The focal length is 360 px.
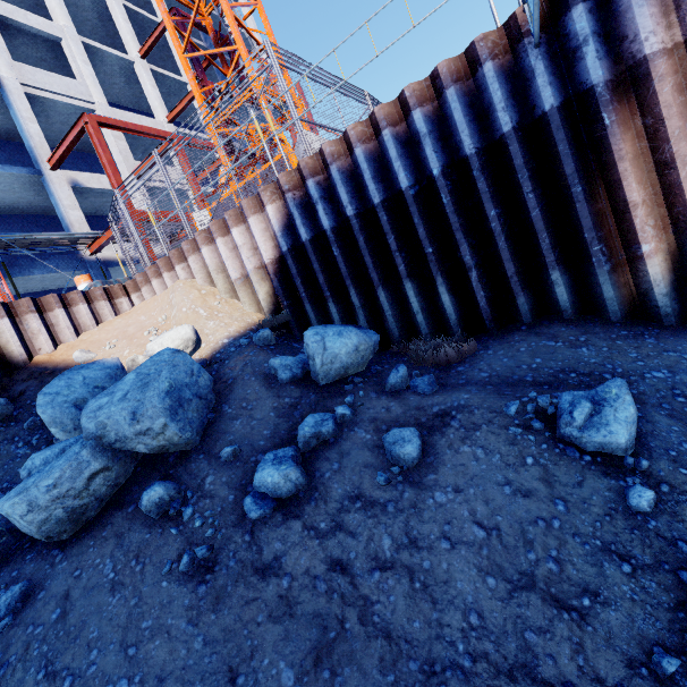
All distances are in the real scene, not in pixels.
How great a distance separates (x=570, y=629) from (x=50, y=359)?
9.23 m

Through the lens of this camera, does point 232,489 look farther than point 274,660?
Yes

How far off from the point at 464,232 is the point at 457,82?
1976 mm

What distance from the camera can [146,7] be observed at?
89.6 ft

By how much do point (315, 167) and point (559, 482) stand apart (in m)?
5.72

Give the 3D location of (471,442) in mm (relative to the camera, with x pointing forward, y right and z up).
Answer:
(3457, 1211, -940)

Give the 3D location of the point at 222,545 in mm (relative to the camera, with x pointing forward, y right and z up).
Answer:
(3387, -1125, -1884)

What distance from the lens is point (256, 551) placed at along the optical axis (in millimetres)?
3289

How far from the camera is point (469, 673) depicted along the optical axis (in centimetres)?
227

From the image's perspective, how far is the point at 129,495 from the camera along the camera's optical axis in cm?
412

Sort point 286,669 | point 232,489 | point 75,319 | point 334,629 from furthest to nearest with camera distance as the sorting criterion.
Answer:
point 75,319 > point 232,489 > point 334,629 > point 286,669

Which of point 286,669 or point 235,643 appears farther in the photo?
point 235,643

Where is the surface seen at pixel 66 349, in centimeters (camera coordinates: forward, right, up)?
(779, -598, -13)

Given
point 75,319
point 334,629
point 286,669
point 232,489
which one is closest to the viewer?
point 286,669

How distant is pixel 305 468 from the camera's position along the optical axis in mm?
3811

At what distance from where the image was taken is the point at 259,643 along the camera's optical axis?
2.71 metres

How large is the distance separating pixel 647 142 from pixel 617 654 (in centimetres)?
511

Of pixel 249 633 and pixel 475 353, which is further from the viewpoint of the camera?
pixel 475 353

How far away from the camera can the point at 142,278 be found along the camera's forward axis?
904cm

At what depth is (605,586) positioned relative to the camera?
242 centimetres

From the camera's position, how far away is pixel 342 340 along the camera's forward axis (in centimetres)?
486

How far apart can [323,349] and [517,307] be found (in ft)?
9.60

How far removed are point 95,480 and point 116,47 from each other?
109 feet
